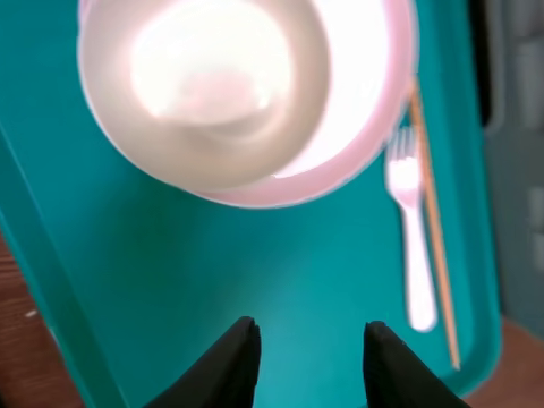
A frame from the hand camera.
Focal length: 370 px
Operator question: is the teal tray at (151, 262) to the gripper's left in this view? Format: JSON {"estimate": true}
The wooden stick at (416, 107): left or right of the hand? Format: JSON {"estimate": "right"}
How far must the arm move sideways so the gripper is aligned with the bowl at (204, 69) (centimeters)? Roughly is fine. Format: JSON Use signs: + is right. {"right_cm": -6}
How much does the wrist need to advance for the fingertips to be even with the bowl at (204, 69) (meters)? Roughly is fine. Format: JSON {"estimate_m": 0.16}
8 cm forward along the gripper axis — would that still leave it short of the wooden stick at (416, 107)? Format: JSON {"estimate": true}
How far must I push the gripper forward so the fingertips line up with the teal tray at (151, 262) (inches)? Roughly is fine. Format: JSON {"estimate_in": 5}
